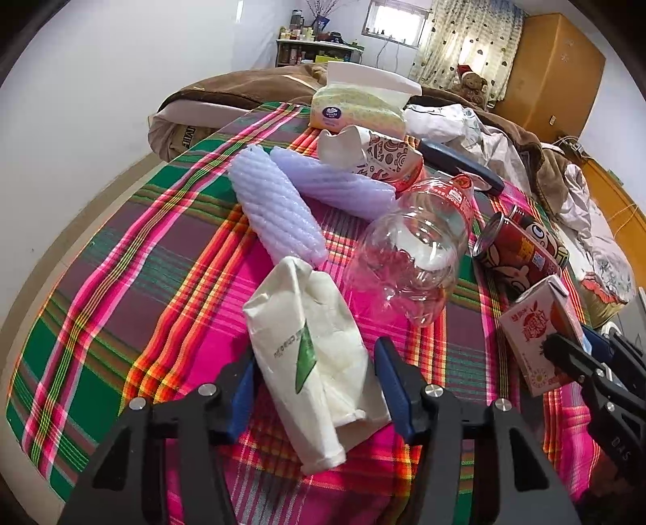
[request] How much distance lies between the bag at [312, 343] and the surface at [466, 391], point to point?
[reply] 11.0 centimeters
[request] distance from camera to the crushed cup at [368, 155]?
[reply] 17.7 centimeters
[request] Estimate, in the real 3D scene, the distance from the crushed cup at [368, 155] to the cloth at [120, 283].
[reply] 20.2 centimeters
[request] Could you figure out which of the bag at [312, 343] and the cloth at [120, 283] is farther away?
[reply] The cloth
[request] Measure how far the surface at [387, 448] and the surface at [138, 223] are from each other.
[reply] 22.6 centimeters
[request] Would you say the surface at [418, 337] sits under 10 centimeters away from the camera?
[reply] No
